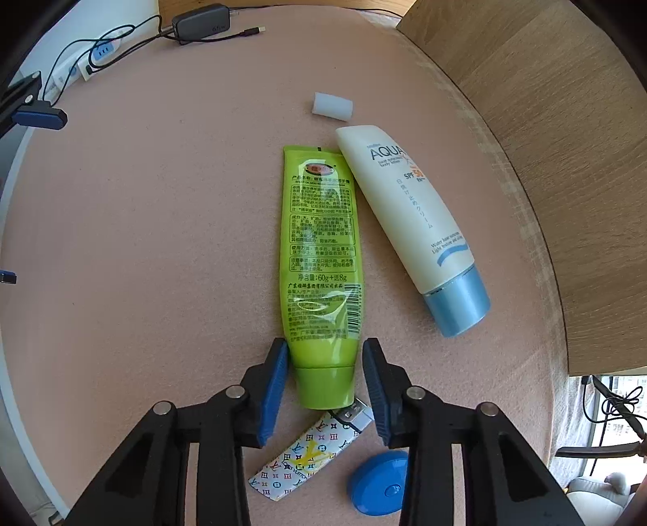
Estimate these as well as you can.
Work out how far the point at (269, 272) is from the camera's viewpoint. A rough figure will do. 13 cm
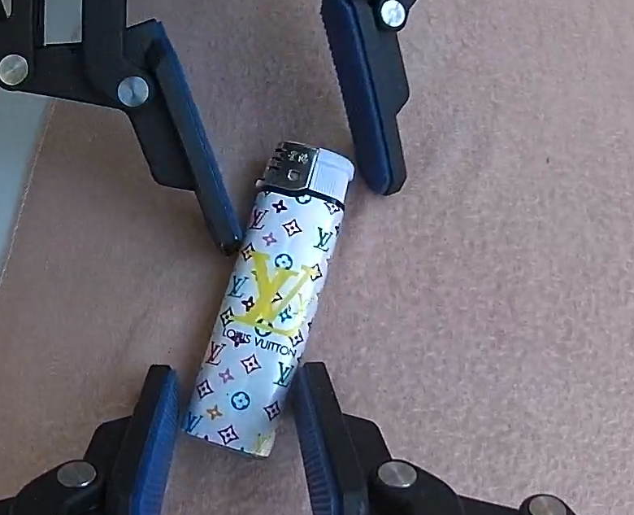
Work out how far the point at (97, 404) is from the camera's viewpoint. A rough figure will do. 12 cm
